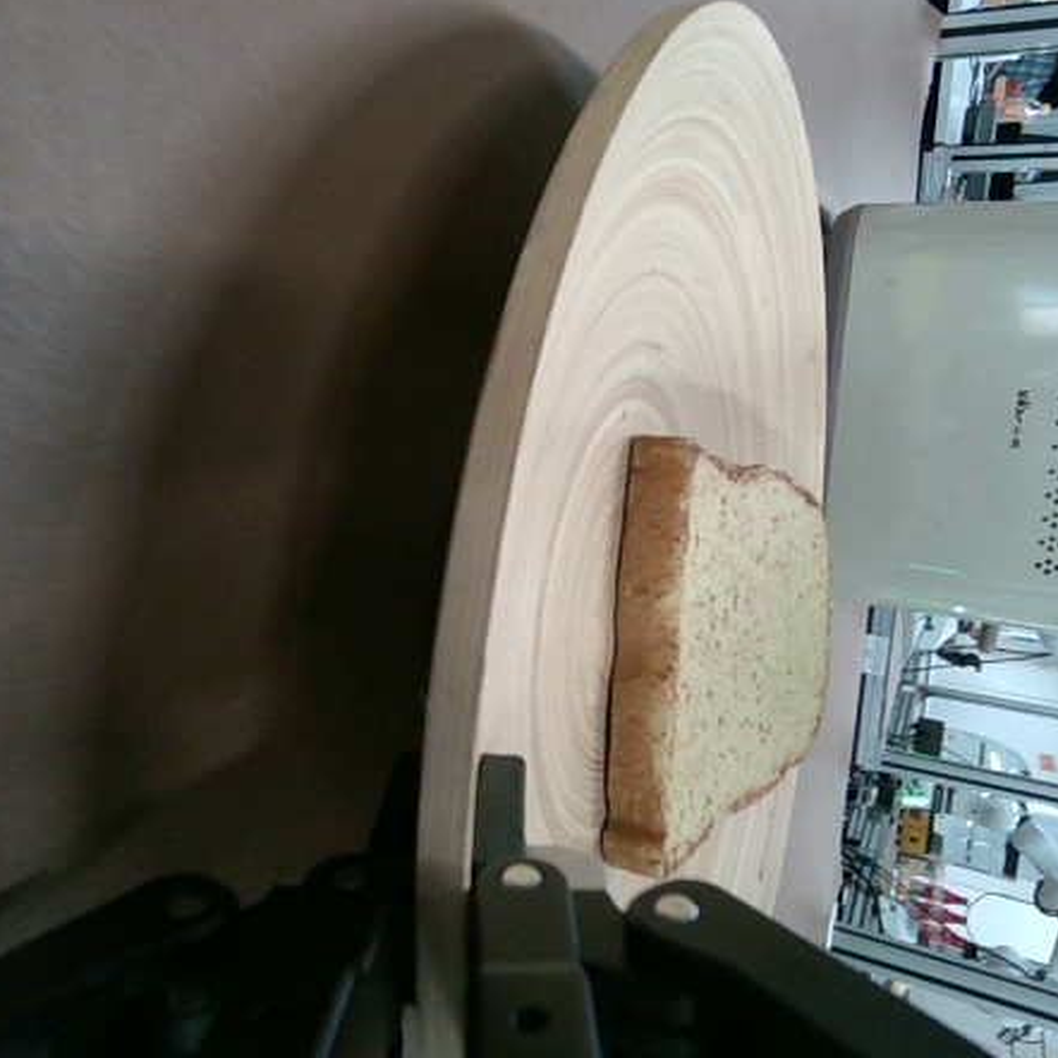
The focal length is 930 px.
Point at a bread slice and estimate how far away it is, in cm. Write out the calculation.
Pixel: (724, 616)
Endpoints: (706, 835), (734, 465)
Size in pixels = √((734 − 706)² + (835 − 465)²) = 371 px
Actual size ≈ 10.4 cm
Depth = focal length × actual size / size in pixels = 930 × 10.4 / 371 = 26.1 cm
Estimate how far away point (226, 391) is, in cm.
13.6
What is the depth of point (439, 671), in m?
0.12
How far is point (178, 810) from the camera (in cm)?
13.7
